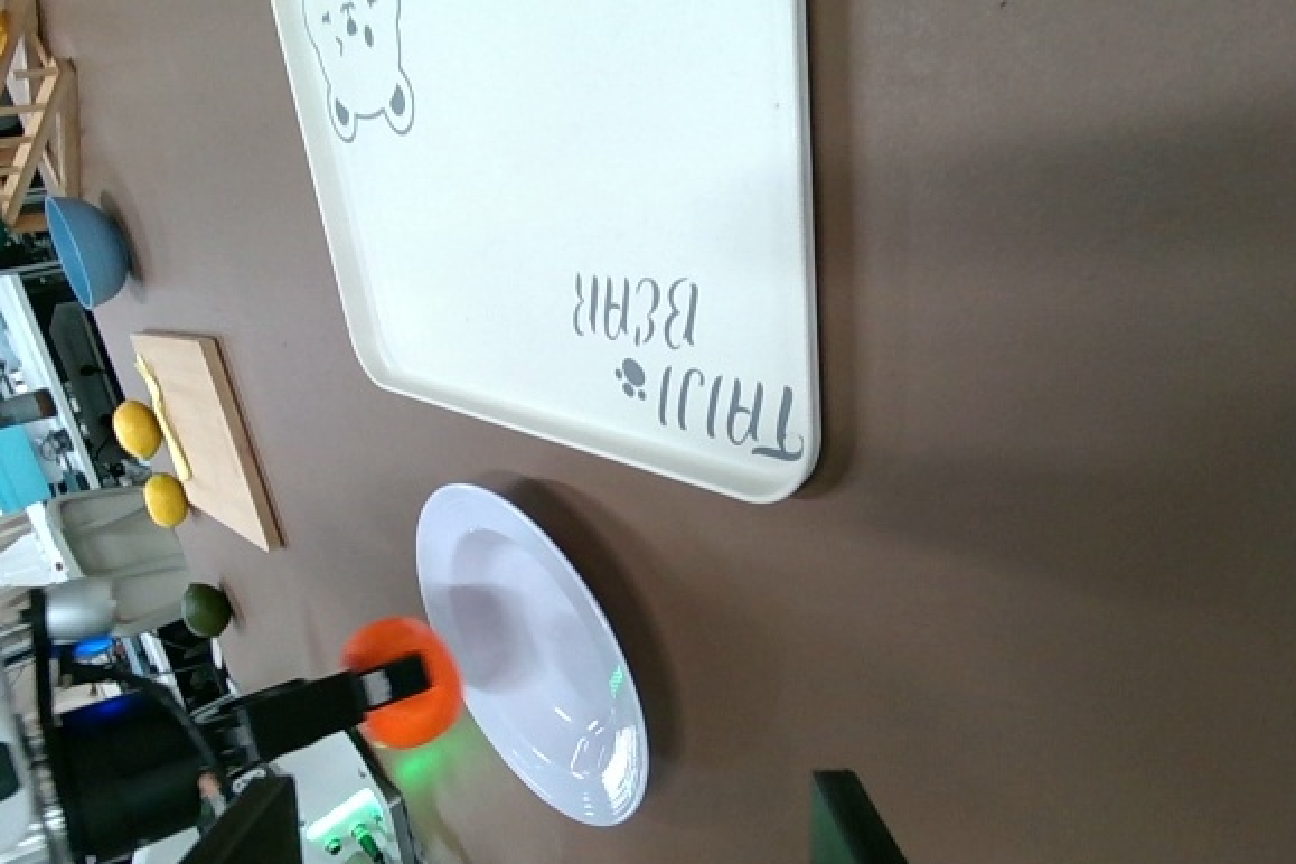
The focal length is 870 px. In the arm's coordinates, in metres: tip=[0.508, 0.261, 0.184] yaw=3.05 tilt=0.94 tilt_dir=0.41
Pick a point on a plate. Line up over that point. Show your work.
Plate: at (545, 654)
Going straight down, the gripper lands at: (1024, 470)
Error right in the image ~ -0.247 m
Error up in the image ~ -0.232 m
Image right, in the arm's axes = (cos(yaw), sin(yaw)) = (cos(3.05), sin(3.05)) = (-0.996, 0.091)
Image up, in the arm's axes = (-sin(yaw), cos(yaw)) = (-0.091, -0.996)
Move = error right * image right + error up * image up = -0.247 * (-0.996, 0.091) + (-0.232) * (-0.091, -0.996) = (0.267, 0.209) m
Goal = tip + move = (0.508, 0.261) + (0.267, 0.209) = (0.775, 0.470) m
Distance to move = sqrt(0.267**2 + 0.209**2) = 0.339 m
Lined up before the move (within 0.02 m)? 0.339 >= 0.02, so no
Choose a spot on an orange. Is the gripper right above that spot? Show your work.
Orange: at (410, 721)
Going straight down, the gripper lands at: (1024, 470)
Error right in the image ~ -0.298 m
Error up in the image ~ -0.280 m
Image right, in the arm's axes = (cos(yaw), sin(yaw)) = (cos(3.05), sin(3.05)) = (-0.996, 0.091)
Image up, in the arm's axes = (-sin(yaw), cos(yaw)) = (-0.091, -0.996)
Move = error right * image right + error up * image up = -0.298 * (-0.996, 0.091) + (-0.280) * (-0.091, -0.996) = (0.322, 0.252) m
Goal = tip + move = (0.508, 0.261) + (0.322, 0.252) = (0.830, 0.513) m
Distance to move = sqrt(0.322**2 + 0.252**2) = 0.409 m
Lined up (within 0.02 m)? 0.409 >= 0.02, so no
